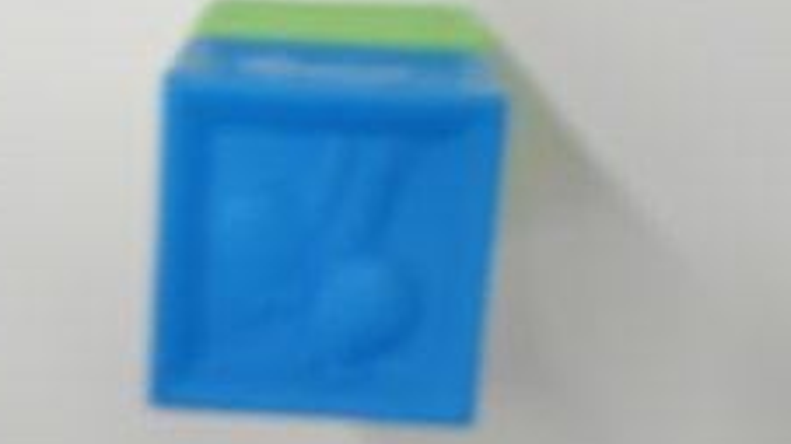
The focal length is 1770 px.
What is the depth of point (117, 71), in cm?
37.3
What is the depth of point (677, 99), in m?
0.376
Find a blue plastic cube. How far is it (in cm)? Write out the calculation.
Location: (330, 127)
Endpoints: (163, 202), (495, 220)
Apparent size = sqrt((495 - 163)^2 + (220 - 202)^2) = 332 px
Physical size ≈ 5.2 cm
Depth = focal length * physical size / apparent size = 1770 * 5.2 / 332 = 27.7 cm
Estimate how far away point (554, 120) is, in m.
0.377
